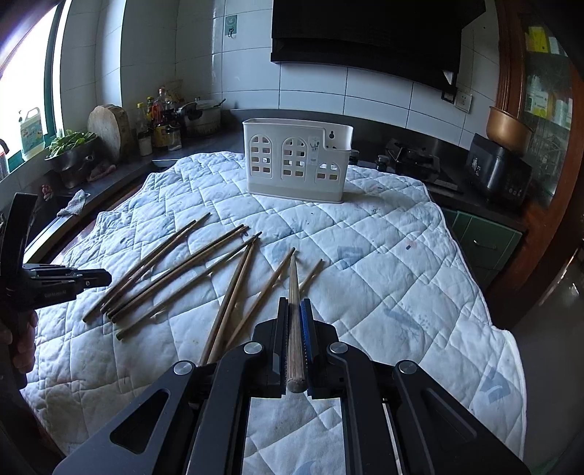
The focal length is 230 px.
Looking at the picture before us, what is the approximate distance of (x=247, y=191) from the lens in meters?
0.436

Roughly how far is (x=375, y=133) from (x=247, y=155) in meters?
0.845

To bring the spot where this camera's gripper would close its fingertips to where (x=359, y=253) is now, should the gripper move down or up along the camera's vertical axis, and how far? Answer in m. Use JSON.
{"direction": "up", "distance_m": 0.031}

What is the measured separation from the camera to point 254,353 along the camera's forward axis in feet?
0.226

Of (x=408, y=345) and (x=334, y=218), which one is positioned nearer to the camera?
(x=408, y=345)

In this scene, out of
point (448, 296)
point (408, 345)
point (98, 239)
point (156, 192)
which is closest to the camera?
point (408, 345)

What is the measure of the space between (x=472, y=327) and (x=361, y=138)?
40.01 inches

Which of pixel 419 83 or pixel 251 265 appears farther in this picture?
pixel 419 83

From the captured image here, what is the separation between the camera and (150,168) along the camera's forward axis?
72.3 cm

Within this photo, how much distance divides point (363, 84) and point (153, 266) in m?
1.116

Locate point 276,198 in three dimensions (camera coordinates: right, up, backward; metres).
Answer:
(-0.027, 0.096, -0.418)

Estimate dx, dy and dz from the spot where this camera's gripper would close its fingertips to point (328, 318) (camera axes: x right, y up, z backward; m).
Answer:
(0.038, -0.037, -0.097)

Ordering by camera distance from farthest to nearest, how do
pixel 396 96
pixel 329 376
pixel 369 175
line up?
pixel 396 96
pixel 369 175
pixel 329 376

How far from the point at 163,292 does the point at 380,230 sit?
335mm

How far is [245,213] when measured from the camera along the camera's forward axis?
0.371 m

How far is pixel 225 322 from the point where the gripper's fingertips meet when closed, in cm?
10.8

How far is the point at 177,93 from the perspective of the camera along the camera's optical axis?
949mm

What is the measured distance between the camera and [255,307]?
0.229 metres

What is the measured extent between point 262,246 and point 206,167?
376 mm

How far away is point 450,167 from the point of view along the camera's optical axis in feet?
2.801

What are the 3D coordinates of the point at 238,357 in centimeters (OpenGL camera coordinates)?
(-1.7, -3.5, -6.6)

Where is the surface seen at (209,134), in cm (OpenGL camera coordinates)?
(-40.8, 57.1, -97.0)

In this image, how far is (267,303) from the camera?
23.7 centimetres

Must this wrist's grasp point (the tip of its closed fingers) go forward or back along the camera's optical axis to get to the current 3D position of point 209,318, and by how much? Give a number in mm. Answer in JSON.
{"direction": "forward", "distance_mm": 88}

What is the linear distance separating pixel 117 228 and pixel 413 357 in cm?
50.7

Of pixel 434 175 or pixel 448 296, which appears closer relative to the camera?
pixel 448 296

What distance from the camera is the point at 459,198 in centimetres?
58.3
